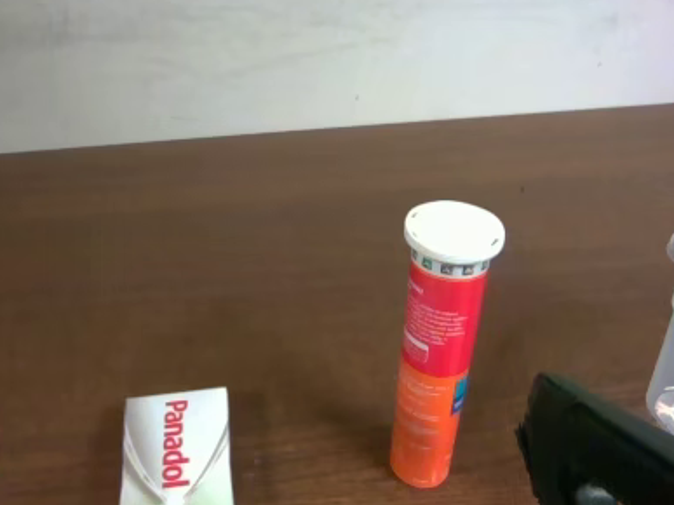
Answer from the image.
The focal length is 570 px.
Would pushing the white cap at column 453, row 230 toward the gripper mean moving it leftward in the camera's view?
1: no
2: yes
2
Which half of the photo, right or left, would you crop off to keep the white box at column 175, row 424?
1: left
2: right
2
